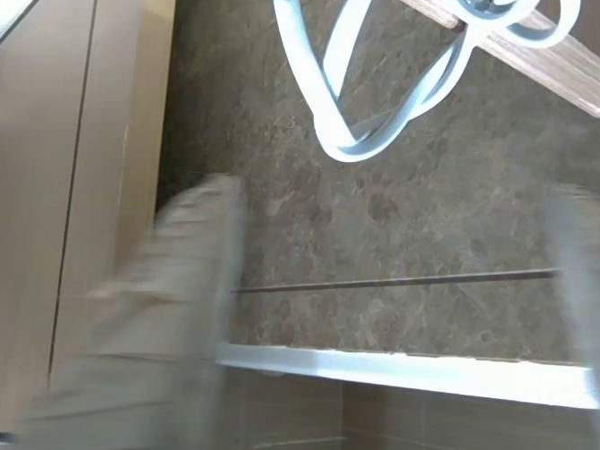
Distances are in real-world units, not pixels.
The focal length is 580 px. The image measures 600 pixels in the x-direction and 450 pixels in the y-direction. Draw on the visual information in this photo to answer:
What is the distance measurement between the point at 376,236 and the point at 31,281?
577 mm

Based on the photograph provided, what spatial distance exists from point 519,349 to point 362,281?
6.53 inches

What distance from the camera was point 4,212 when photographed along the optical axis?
3.458ft

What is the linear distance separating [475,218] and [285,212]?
249 mm

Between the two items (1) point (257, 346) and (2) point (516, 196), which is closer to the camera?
(2) point (516, 196)

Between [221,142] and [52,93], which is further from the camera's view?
[52,93]

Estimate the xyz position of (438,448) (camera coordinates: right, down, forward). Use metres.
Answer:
(0.370, 0.594, 1.489)

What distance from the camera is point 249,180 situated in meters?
0.700

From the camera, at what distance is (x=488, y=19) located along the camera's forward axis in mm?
188

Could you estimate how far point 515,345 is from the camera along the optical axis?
387 millimetres

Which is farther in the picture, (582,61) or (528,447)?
(528,447)

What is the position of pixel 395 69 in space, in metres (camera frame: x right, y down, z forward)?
(0.089, -0.141, 0.527)

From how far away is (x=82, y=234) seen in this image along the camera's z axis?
0.726m

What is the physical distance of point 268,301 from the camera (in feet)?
2.060

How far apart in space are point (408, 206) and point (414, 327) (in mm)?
102

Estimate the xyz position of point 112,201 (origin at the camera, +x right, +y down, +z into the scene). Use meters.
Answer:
(-0.209, -0.025, 0.673)

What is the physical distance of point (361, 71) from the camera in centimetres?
55.5

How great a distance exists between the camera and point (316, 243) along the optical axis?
0.578 m

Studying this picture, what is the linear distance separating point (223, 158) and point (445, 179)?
1.224ft

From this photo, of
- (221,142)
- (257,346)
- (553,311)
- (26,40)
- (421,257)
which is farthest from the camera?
(26,40)

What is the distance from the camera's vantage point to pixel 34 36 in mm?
1087

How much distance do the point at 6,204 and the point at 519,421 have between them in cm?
117.6

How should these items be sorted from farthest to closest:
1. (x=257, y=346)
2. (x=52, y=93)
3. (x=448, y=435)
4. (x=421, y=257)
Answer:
(x=448, y=435)
(x=52, y=93)
(x=257, y=346)
(x=421, y=257)
